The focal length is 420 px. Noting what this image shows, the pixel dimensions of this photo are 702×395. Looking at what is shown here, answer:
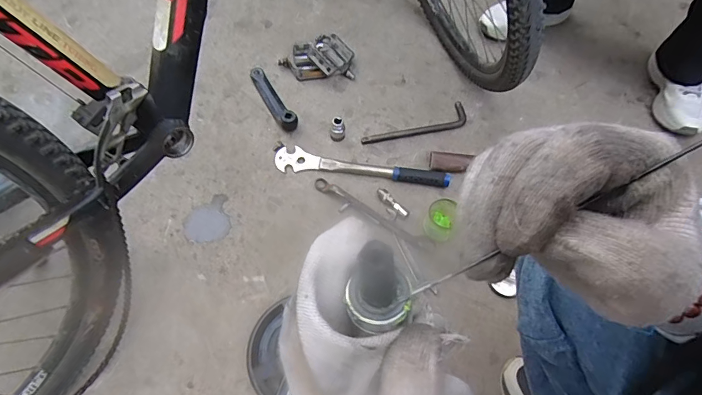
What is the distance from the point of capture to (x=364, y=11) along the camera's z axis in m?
1.106

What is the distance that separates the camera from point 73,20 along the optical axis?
1.061m

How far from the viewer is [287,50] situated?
1025 mm

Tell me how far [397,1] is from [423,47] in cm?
17.7

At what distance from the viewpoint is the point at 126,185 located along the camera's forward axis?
48.3 cm

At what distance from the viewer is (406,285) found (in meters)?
0.190

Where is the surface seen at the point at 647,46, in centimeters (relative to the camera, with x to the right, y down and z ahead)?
(77.4, -39.3, 108.4)

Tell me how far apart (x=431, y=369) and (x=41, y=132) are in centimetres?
42.9

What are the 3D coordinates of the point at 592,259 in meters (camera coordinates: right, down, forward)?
(0.091, 0.023, 0.157)

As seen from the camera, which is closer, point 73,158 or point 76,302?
point 73,158

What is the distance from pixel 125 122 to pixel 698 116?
109.5 cm

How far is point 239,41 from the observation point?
103.4cm

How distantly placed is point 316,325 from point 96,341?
0.585 m

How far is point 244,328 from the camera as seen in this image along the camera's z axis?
0.687 m

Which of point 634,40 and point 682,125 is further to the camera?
point 634,40

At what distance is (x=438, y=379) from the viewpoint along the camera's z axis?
183mm

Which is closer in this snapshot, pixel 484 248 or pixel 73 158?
pixel 484 248

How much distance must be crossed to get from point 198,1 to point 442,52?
0.737m

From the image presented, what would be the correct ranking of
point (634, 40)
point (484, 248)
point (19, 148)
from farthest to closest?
1. point (634, 40)
2. point (19, 148)
3. point (484, 248)

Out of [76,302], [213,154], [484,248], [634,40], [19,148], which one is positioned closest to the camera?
[484,248]

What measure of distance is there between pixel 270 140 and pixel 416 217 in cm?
34.8

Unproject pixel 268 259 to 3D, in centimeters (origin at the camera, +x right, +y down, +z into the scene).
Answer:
(-14.9, 11.2, 75.1)

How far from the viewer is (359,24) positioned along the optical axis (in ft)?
3.510
